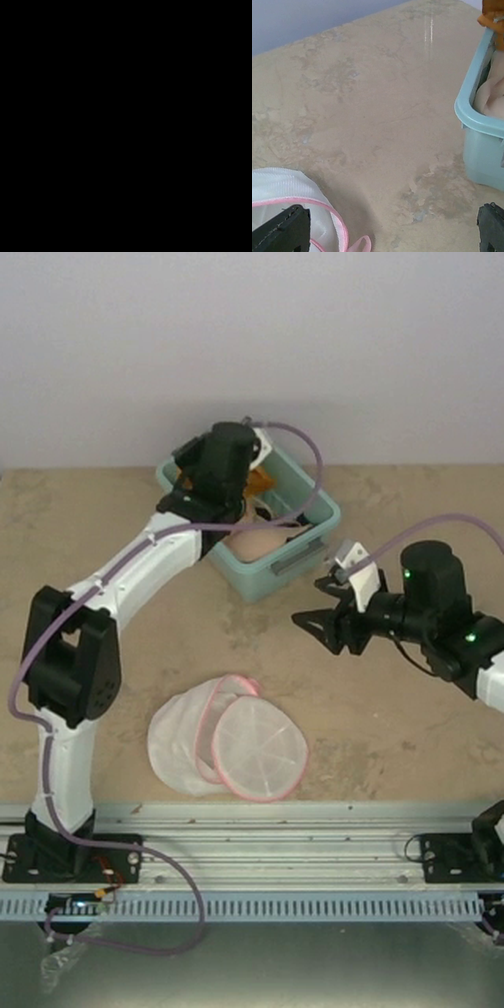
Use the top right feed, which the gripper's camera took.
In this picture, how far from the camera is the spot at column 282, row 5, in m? approximately 0.631 m
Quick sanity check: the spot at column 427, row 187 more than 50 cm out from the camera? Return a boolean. false
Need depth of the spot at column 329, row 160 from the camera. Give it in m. approximately 0.401 m
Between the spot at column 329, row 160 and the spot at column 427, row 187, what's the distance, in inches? approximately 6.0 in
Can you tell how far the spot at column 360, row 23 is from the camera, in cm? approximately 67.7 cm
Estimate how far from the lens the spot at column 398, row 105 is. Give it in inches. approximately 18.2 in
